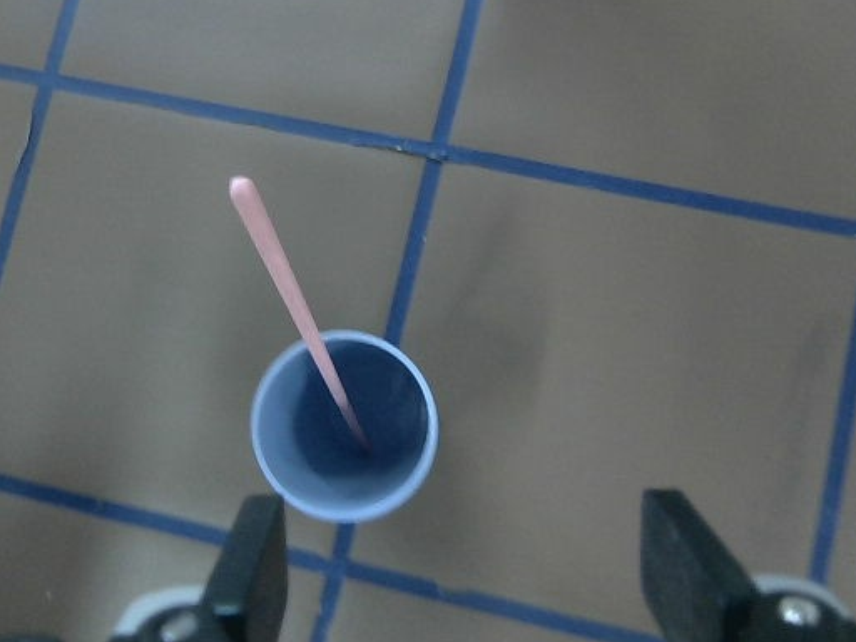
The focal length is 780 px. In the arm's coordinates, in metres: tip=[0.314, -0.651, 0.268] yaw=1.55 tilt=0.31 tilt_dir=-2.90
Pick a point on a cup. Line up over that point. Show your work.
Cup: at (311, 460)
Going straight down, the gripper lands at: (472, 442)
Error right in the picture ~ -0.078 m
Error up in the picture ~ -0.005 m
Picture right, in the arm's axes = (cos(yaw), sin(yaw)) = (cos(1.55), sin(1.55)) = (0.021, 1.000)
Picture up, in the arm's axes = (-sin(yaw), cos(yaw)) = (-1.000, 0.021)
Move = error right * picture right + error up * picture up = -0.078 * (0.021, 1.000) + (-0.005) * (-1.000, 0.021) = (0.003, -0.078) m
New position = tip + move = (0.314, -0.651) + (0.003, -0.078) = (0.317, -0.729) m
Length of the move = sqrt(0.003**2 + (-0.078)**2) = 0.078 m
Lined up to begin with (within 0.02 m)? 0.078 >= 0.02, so no
